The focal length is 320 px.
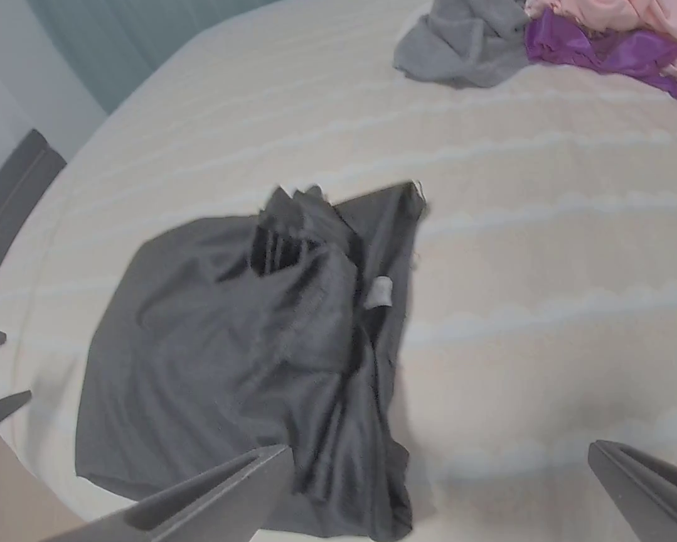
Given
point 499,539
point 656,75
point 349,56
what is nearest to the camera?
point 499,539

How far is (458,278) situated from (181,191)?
0.343 metres

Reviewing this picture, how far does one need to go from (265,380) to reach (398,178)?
17.9 centimetres

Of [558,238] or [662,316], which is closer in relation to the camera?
[662,316]

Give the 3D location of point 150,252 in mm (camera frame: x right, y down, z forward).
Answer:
(-187, -19, 314)

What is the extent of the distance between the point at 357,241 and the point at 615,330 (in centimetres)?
16.9

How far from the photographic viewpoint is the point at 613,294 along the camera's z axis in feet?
0.467

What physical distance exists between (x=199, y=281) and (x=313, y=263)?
11.5 centimetres

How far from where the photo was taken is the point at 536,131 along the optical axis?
23.2 cm

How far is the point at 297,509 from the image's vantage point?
14.7 centimetres

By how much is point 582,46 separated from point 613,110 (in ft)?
0.336

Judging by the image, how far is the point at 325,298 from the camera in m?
0.177

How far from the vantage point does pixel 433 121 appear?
28.3 cm

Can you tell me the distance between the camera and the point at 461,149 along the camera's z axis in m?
0.249

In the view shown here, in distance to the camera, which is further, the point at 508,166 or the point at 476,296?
the point at 508,166

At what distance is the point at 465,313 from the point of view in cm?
17.7

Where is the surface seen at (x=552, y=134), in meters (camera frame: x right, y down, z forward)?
(0.173, -0.120, 0.224)

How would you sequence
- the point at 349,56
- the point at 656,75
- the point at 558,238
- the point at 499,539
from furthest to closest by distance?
the point at 349,56, the point at 656,75, the point at 558,238, the point at 499,539

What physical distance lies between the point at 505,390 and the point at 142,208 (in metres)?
0.452

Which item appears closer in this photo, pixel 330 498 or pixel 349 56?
pixel 330 498

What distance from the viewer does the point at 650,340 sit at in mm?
120

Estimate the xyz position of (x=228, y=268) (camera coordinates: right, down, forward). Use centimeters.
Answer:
(-8.3, -0.2, 25.1)

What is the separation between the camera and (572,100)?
24.0 cm
